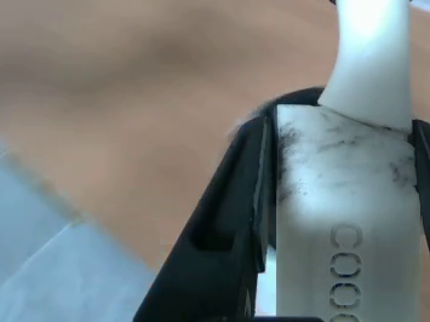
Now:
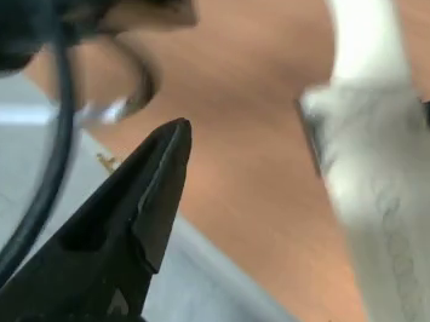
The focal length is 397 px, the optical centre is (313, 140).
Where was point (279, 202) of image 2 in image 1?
[171, 196]
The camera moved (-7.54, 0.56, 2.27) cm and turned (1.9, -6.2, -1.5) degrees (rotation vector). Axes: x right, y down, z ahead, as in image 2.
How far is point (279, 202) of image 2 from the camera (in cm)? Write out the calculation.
Same point in image 1: (171, 196)
Lens distortion: small
With the camera's turn undone = (171, 196) rotated by (-1.9, 6.2, 1.5) degrees = (216, 204)
Disparity in x = 216 - 279 = -63 px
Pixels from centre = 216 - 313 = -97 px
Depth = (focal length * move right - pixels from centre * move ahead) / disparity = (397 * (-7.54) - (-97) * 2.27) / (-63) = (-2993.38 - (-220.19)) / (-63) = -2773.19 / (-63) = 44.0 cm
